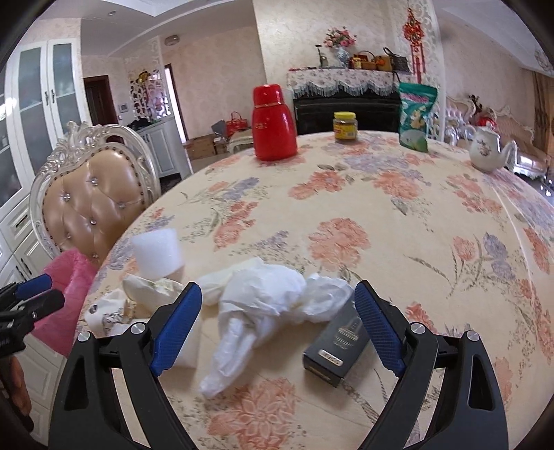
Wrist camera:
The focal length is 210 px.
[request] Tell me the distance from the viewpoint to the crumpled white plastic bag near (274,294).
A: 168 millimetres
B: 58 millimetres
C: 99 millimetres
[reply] A
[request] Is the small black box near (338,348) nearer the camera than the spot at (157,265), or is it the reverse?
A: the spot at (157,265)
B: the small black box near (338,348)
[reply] B
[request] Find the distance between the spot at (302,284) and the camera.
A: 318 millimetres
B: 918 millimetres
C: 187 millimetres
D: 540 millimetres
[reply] C
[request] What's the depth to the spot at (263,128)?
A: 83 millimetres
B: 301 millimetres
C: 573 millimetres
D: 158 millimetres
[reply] C
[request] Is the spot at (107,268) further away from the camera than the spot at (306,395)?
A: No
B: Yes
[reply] B
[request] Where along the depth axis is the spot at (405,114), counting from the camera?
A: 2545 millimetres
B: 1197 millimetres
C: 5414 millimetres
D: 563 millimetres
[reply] D
